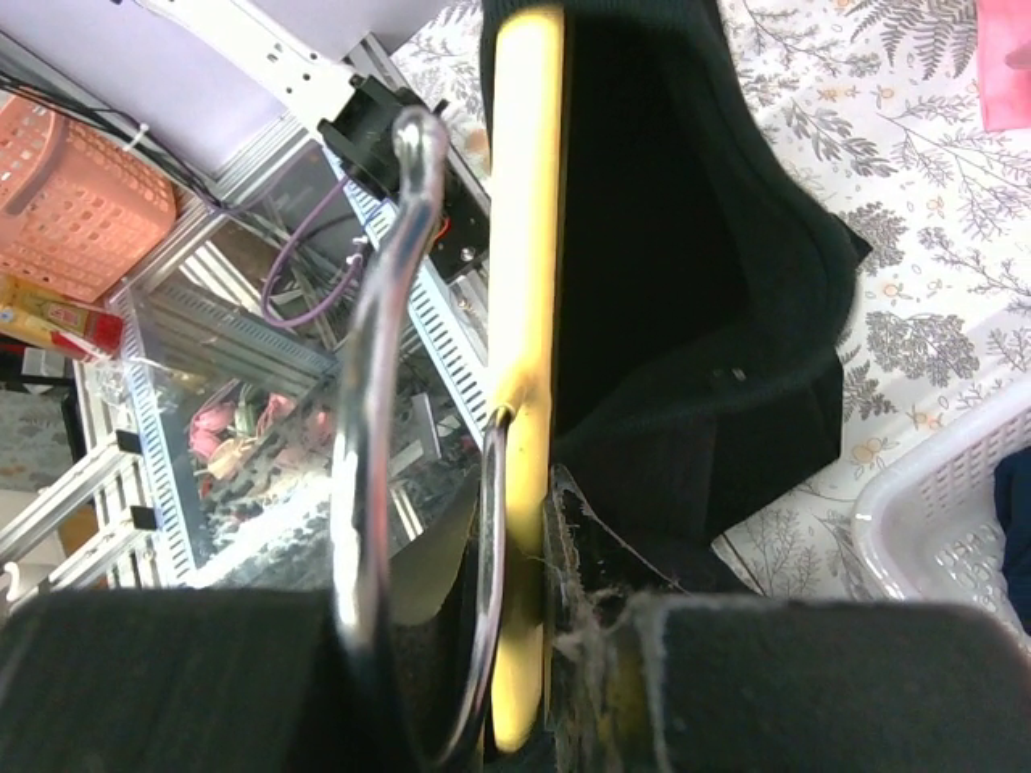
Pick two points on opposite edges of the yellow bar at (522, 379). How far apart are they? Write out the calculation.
Actual size ≈ 1.1 cm
Opposite edges: (490, 379), (549, 380)
Apparent size = √((549 - 490)² + (380 - 379)²) = 59 px
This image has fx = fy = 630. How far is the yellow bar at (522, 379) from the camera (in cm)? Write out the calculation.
Distance = focal length × actual size / apparent size = 630 × 1.1 / 59 = 11.7 cm
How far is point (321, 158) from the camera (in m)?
0.80
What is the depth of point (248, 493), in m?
0.66
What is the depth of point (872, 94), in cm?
50.0
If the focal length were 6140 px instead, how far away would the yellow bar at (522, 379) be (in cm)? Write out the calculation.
Distance = focal length × actual size / apparent size = 6140 × 1.1 / 59 = 114.5 cm
